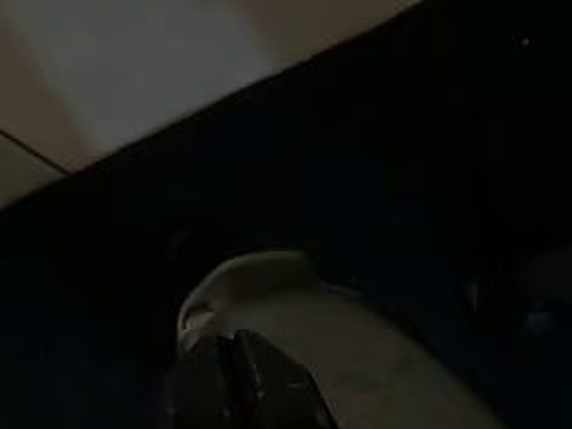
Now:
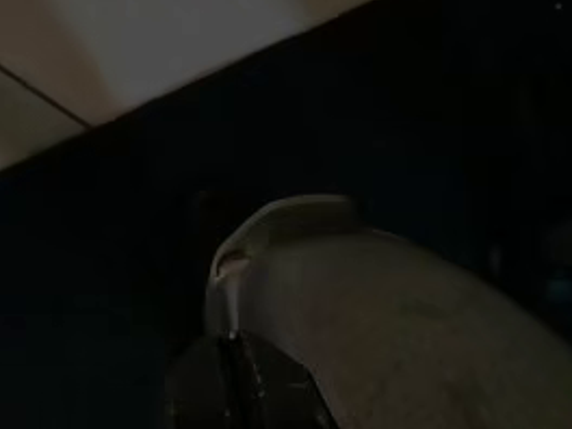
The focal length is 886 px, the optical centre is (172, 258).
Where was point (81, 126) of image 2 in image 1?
[59, 173]
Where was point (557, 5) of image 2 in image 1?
[525, 41]
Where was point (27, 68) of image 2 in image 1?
[4, 118]
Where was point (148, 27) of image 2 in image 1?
[122, 74]
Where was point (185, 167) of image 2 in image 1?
[162, 211]
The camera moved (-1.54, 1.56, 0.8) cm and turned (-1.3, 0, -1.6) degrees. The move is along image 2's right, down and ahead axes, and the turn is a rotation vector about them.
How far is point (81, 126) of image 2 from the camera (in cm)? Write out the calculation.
In image 1: (59, 173)
Lens distortion: small
With the camera's turn undone = (59, 173) rotated by (1.3, 0, 1.6) degrees = (61, 150)
Disparity in y = 150 - 126 = 24 px
Pixels from centre = 150 - 258 = -108 px
Depth = (focal length * move down - pixels from centre * move ahead) / disparity = (886 * 1.56 - (-108) * 0.8) / 24 = (1382.16 - (-86.4)) / 24 = 1468.56 / 24 = 61.2 cm
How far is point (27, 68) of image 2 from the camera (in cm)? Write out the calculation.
In image 1: (4, 118)
Lens distortion: small
With the camera's turn undone = (4, 118) rotated by (1.3, 0, 1.6) degrees = (8, 93)
Disparity in y = 93 - 68 = 25 px
Pixels from centre = 93 - 258 = -165 px
Depth = (focal length * move down - pixels from centre * move ahead) / disparity = (886 * 1.56 - (-165) * 0.8) / 25 = (1382.16 - (-132)) / 25 = 1514.16 / 25 = 60.6 cm
